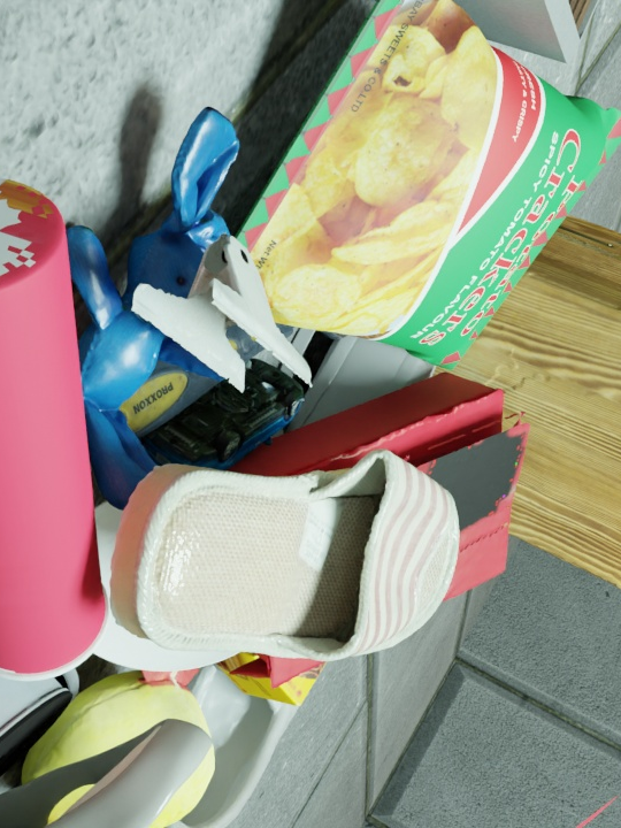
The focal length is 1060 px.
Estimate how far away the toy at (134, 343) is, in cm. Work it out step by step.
Edges: (212, 109), (119, 507)
Actual span: about 18.8 cm
Span in the image = sqrt((212 - 119)^2 + (507 - 109)^2) = 409 px
Depth = focal length * actual span / span in the image = 1060 * 18.8 / 409 = 48.7 cm
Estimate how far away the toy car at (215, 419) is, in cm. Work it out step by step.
Edges: (162, 464), (291, 374)
Actual span: about 9.1 cm
Span in the image = sqrt((291 - 162)^2 + (464 - 374)^2) = 157 px
Depth = focal length * actual span / span in the image = 1060 * 9.1 / 157 = 61.4 cm
